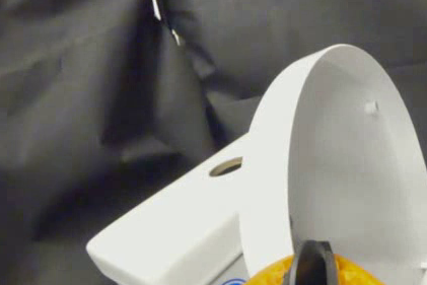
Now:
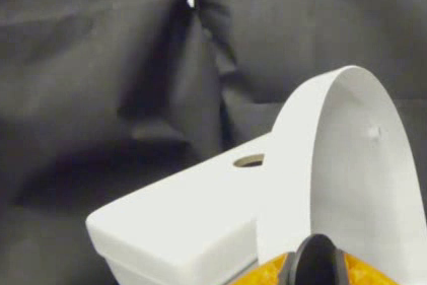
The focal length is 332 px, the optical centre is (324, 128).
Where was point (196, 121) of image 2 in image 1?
[183, 130]
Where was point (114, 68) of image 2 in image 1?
[94, 97]
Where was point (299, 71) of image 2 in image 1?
[276, 60]
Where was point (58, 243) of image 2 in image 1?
[79, 268]
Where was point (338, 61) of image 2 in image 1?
[314, 43]
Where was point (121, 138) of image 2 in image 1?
[111, 164]
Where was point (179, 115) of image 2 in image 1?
[165, 128]
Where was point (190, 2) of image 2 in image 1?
[156, 15]
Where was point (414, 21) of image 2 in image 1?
out of view
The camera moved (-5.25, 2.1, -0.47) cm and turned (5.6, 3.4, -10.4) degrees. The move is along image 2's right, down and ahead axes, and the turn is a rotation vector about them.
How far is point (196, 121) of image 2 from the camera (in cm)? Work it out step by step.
Same point in image 1: (183, 130)
Lens distortion: too large to triangulate
Estimated depth ≈ 54.3 cm
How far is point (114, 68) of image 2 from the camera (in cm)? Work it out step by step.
Same point in image 1: (94, 97)
Lens distortion: too large to triangulate
Estimated depth ≈ 38.6 cm
